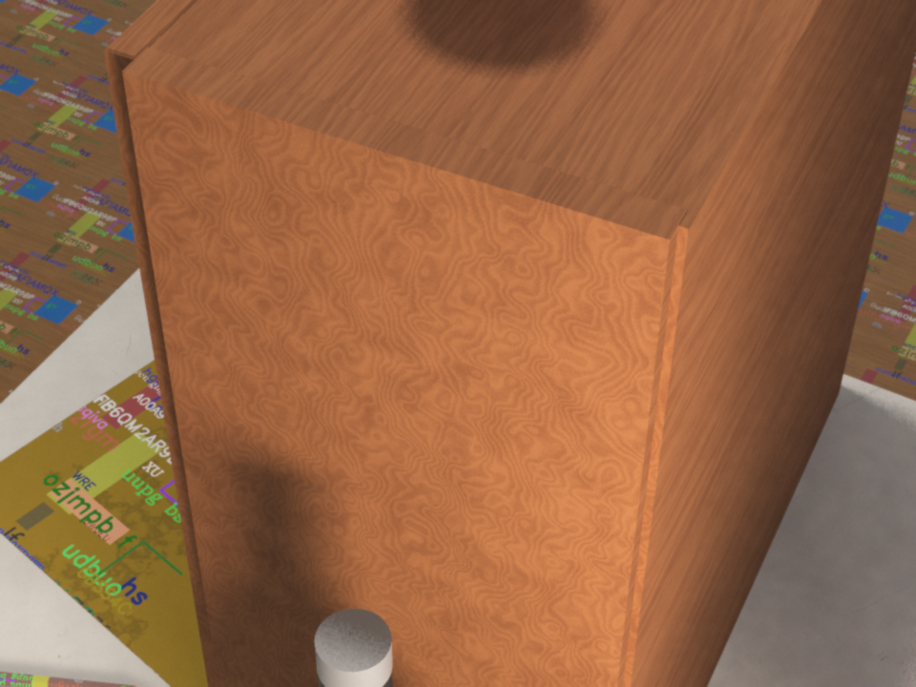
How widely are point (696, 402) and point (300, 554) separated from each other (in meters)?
0.209

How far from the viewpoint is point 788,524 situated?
3.686 feet

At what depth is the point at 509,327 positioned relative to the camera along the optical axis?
650 mm

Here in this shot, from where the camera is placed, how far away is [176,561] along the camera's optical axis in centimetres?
110.0

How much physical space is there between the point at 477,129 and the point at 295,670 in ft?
1.171

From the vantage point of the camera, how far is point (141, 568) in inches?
43.15

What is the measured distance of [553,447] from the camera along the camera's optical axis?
0.682 metres

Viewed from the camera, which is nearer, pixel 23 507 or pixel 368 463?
pixel 368 463

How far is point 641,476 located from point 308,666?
270 mm

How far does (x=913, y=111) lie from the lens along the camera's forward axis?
9.667 ft

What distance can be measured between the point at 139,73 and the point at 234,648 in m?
0.350

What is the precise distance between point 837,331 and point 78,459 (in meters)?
0.489

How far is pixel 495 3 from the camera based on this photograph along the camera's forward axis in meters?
0.684

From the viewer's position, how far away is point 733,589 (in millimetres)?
1006

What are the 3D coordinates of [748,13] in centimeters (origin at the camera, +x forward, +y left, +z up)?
(68.0, -11.1, 12.5)

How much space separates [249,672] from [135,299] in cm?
43.1

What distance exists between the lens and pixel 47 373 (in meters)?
1.214

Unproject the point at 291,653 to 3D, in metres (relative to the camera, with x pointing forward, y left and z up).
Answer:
(0.872, 0.081, -0.151)

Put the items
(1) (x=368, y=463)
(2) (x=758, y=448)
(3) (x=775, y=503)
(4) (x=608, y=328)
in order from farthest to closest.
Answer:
1. (3) (x=775, y=503)
2. (2) (x=758, y=448)
3. (1) (x=368, y=463)
4. (4) (x=608, y=328)

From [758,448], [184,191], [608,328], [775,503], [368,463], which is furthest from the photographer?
[775,503]

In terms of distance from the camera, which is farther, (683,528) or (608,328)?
(683,528)

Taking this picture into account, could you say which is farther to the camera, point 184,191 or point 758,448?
point 758,448

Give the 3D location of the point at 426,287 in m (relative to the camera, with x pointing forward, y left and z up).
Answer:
(0.655, 0.012, 0.020)
